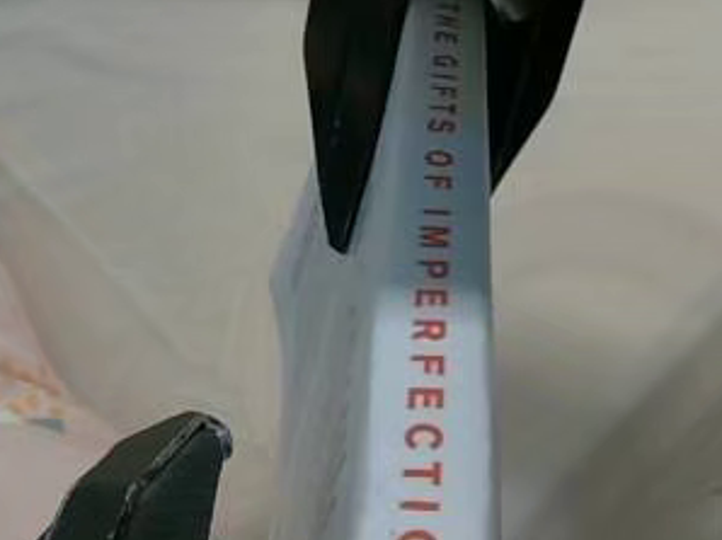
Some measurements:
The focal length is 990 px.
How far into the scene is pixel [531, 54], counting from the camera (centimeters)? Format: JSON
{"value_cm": 16.4}
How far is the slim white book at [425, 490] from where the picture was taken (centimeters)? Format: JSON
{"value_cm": 8.7}
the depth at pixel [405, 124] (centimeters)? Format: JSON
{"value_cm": 13.0}
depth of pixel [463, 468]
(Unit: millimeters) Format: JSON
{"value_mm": 89}
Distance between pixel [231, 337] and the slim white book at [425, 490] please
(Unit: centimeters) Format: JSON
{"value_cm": 42.8}
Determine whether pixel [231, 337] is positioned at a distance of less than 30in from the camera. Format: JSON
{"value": true}
